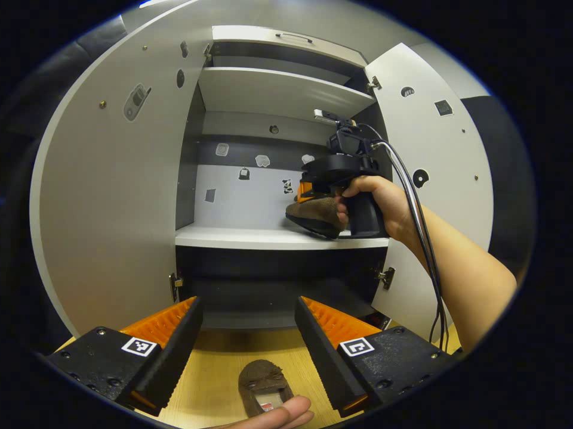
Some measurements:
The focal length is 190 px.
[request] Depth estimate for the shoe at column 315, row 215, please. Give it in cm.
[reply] About 39.7 cm from the camera.
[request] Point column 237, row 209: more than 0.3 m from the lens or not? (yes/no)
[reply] yes
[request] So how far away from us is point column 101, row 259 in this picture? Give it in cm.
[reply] Roughly 8.6 cm from the viewpoint.
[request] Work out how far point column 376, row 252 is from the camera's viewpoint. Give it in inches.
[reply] Roughly 18.3 in from the viewpoint.
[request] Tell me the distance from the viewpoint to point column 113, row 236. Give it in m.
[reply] The camera is 0.104 m from point column 113, row 236.
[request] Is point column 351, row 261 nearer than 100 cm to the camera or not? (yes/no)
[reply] yes
